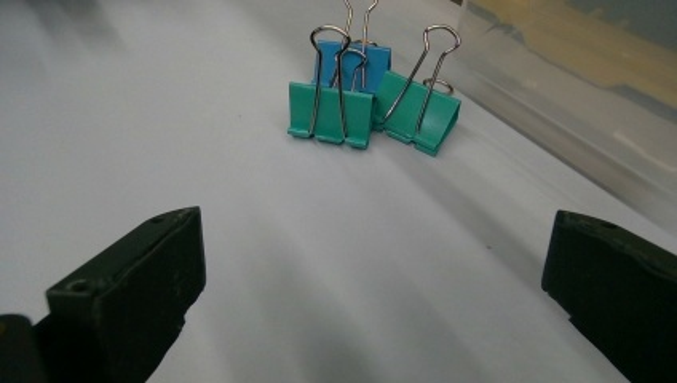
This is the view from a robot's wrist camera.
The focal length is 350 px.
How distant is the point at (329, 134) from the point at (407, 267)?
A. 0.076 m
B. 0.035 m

A.

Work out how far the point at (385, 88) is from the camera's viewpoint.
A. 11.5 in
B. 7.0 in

B.

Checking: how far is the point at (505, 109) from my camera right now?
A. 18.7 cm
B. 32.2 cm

A.

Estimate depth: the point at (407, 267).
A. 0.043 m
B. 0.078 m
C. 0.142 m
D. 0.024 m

C.

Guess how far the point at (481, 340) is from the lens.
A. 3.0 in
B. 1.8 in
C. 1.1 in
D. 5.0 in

D.

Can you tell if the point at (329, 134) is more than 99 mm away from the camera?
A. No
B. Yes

B.

